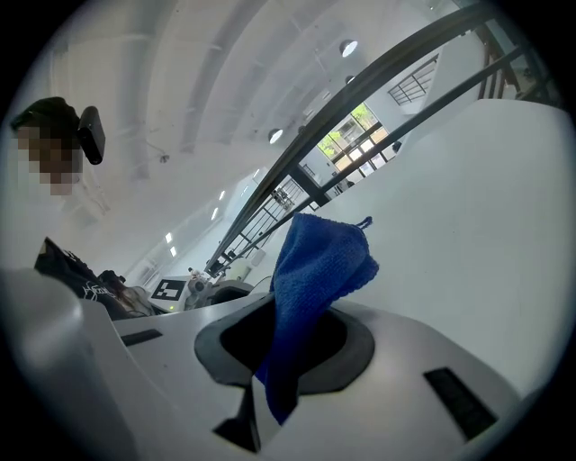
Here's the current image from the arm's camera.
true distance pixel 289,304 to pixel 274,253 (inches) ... 19.4
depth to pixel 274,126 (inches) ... 179.9
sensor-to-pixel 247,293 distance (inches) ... 9.1
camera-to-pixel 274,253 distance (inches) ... 22.1
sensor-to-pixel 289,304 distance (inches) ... 3.0
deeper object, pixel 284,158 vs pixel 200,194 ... pixel 200,194
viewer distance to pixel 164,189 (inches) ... 102.7
